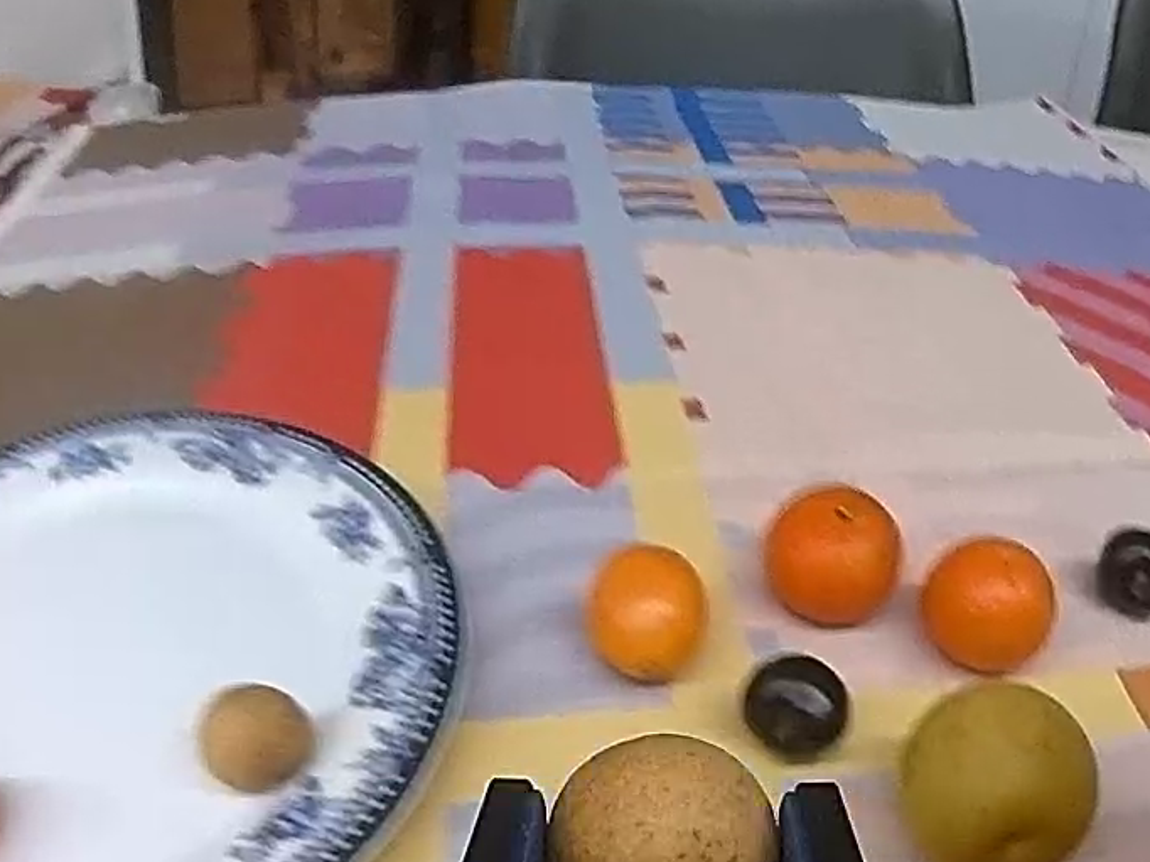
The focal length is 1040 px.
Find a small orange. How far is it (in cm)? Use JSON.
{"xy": [987, 601], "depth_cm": 27.5}
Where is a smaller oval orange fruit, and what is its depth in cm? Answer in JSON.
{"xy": [650, 601], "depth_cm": 26.8}
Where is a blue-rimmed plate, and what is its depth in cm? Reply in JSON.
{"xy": [49, 616], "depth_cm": 27.1}
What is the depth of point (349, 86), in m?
1.280
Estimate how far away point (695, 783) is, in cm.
11.5
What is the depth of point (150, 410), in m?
0.332
